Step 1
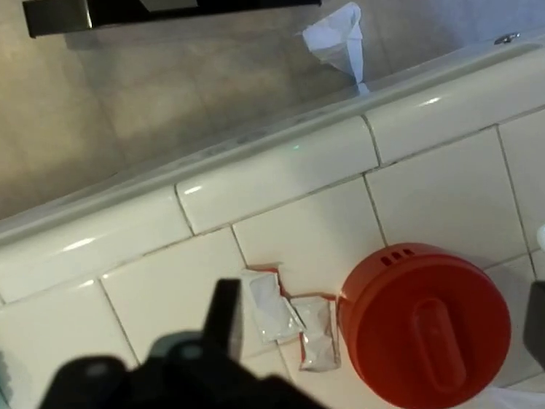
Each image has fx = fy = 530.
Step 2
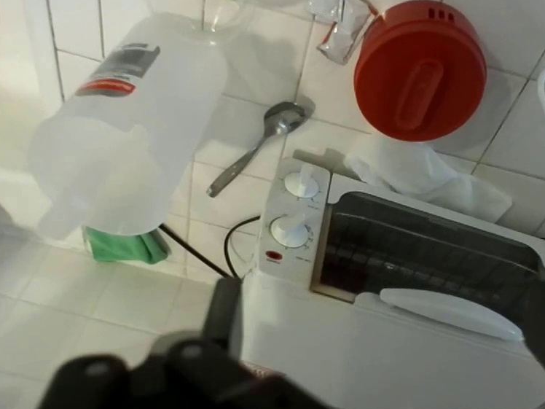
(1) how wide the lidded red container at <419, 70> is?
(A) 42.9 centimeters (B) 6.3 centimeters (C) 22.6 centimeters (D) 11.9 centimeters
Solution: (D) 11.9 centimeters
